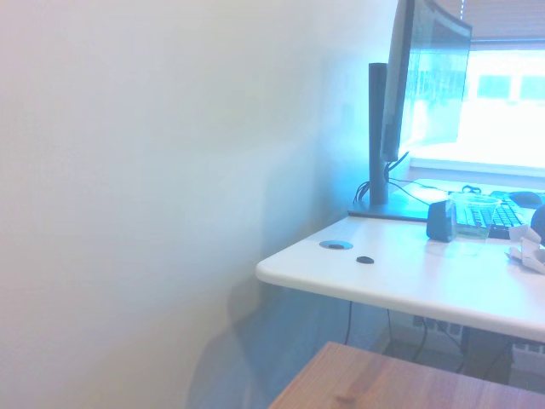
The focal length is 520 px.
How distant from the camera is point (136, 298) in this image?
27.93 inches

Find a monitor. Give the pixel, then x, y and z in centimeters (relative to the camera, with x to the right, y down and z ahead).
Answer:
(426,77), at (32.9, -27.7, 111.7)

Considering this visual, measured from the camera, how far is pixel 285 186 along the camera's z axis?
105.5 cm

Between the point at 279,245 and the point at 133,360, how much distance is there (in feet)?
1.396

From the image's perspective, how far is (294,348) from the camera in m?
1.219

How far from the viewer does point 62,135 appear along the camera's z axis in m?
0.565

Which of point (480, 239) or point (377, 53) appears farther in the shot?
point (377, 53)

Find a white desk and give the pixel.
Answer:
(401, 276)

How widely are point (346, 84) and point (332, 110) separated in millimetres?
92

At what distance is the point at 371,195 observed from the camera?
129.1 cm

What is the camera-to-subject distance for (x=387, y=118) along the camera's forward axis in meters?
1.005

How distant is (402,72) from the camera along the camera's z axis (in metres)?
0.991

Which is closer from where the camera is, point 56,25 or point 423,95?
point 56,25

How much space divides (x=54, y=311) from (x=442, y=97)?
1.012 metres

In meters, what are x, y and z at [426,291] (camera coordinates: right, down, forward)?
(0.231, 0.126, 0.782)

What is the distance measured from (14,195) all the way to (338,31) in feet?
2.772

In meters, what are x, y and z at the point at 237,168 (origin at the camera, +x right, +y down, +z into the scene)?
(-0.057, -0.066, 0.884)

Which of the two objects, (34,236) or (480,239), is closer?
(34,236)

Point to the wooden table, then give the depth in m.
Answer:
(409, 388), 0.551 m

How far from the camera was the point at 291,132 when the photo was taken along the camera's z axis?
3.418ft
